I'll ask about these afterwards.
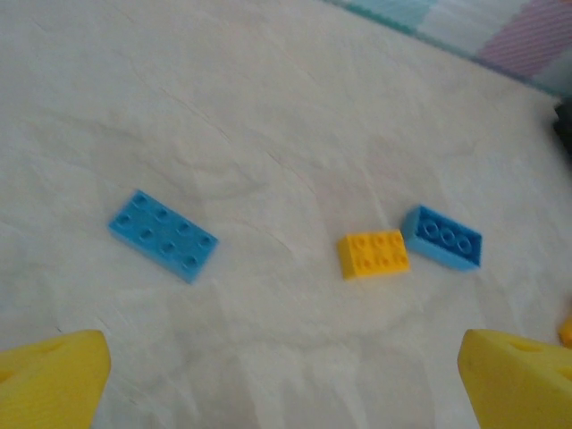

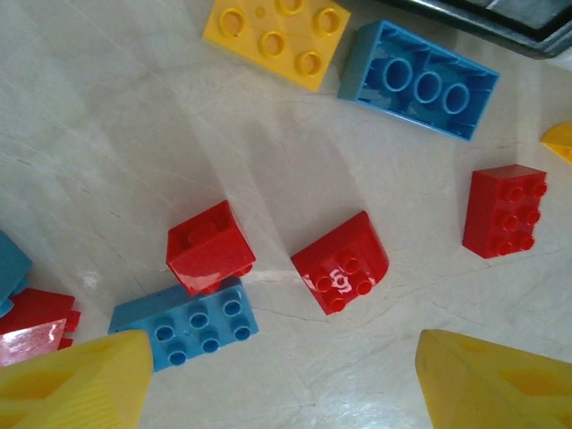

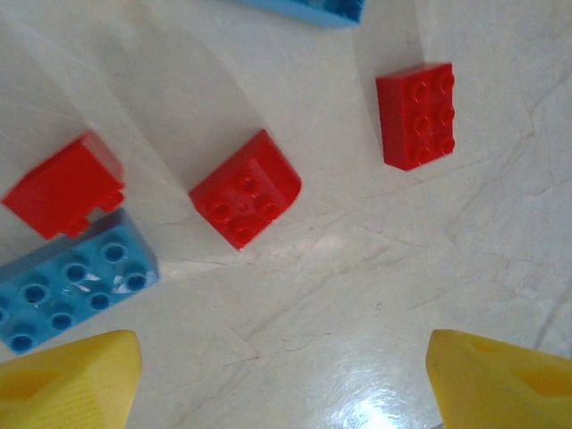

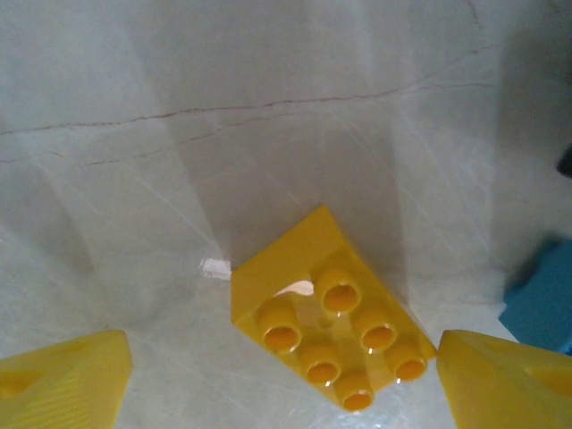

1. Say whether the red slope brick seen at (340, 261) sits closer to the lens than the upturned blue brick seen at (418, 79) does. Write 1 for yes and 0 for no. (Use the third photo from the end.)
0
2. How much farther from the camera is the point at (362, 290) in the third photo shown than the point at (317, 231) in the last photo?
14.7 cm.
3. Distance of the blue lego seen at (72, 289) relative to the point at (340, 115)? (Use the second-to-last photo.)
~14.6 cm.
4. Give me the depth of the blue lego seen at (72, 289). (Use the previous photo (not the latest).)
~14.0 cm.
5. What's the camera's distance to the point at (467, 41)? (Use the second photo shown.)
~16.9 cm.
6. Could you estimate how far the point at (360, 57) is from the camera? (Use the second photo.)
~14.2 cm.
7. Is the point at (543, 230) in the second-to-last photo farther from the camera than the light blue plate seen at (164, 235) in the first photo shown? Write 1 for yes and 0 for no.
1
